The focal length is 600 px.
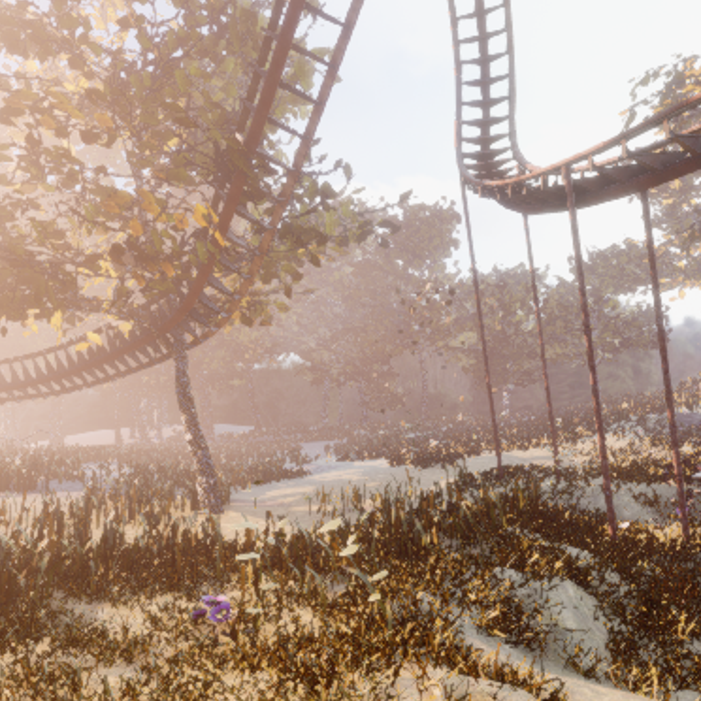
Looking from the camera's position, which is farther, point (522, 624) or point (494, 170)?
point (494, 170)

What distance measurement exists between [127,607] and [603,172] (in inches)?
545

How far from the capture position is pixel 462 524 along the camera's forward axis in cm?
1354

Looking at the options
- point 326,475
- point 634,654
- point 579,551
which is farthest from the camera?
point 326,475

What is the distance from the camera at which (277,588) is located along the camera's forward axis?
11238 millimetres

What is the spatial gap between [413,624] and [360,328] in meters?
71.6

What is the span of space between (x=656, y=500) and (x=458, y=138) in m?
15.5

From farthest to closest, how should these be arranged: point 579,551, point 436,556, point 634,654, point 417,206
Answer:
1. point 417,206
2. point 579,551
3. point 436,556
4. point 634,654

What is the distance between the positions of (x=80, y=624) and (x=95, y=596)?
2.13 m

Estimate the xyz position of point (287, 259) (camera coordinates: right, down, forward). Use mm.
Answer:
(-2404, -3289, 23575)

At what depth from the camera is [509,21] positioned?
25530 millimetres

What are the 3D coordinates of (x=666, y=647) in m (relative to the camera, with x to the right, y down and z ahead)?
(5.28, 4.99, 9.53)

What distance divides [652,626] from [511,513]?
5405 mm

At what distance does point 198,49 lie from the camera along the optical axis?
20.8 m

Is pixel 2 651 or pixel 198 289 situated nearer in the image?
pixel 2 651

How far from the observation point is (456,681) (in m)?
6.53

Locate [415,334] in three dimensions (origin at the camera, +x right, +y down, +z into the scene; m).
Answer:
(7.43, -1.34, 69.86)

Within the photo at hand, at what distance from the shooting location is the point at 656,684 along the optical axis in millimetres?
7753

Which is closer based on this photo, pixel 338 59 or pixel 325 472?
pixel 338 59

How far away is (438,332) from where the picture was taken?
73.8 meters

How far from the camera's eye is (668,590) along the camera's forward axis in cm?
1179

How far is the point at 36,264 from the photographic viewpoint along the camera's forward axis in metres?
17.4

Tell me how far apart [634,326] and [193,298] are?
63.1 meters
